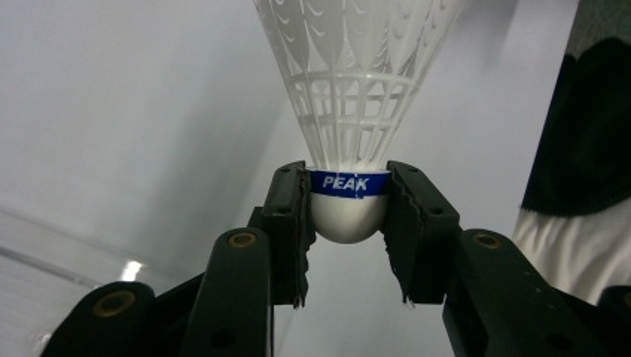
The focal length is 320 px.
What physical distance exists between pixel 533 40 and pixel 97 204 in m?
0.395

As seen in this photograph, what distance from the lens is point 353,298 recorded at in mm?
255

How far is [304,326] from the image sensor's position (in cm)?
25.0

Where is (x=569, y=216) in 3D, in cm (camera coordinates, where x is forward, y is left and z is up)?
(28.8, -22.8, -3.4)

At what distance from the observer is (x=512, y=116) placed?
28.1cm

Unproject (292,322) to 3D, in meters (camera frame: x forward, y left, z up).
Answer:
(0.250, 0.018, -0.111)

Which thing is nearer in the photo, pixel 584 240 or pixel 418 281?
pixel 418 281

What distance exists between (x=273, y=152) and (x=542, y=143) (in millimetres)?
239

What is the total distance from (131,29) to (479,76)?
298 mm

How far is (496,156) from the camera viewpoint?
276 mm

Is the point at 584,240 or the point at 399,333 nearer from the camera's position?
the point at 399,333

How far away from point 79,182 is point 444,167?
29.2 centimetres

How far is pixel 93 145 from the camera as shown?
252mm

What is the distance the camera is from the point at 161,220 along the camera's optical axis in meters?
0.250

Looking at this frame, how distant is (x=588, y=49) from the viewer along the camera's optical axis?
298 mm

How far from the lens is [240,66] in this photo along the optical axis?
10.51 inches

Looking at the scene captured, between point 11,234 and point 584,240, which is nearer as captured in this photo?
point 11,234

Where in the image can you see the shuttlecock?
(350, 203)
